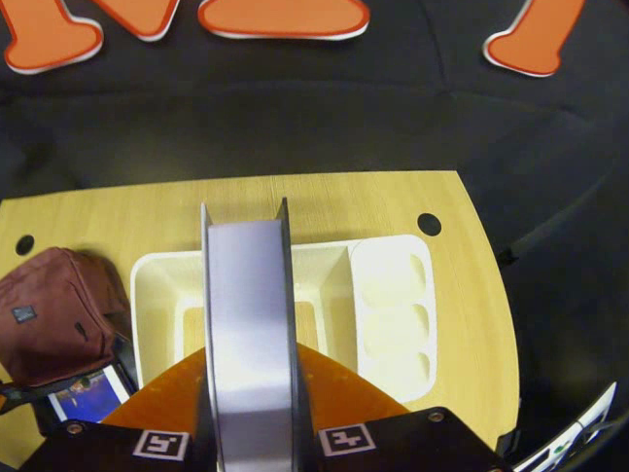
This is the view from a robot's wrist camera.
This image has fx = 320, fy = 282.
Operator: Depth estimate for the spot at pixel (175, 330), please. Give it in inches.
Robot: around 16.8 inches
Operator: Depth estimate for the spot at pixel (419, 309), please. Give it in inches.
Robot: around 13.8 inches
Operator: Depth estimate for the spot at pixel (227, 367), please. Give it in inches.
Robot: around 4.5 inches
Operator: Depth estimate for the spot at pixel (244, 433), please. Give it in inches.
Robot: around 4.0 inches
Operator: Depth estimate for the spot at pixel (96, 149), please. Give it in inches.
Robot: around 14.9 inches
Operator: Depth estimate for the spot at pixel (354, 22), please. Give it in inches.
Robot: around 8.7 inches
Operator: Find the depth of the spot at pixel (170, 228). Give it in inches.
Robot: around 20.5 inches
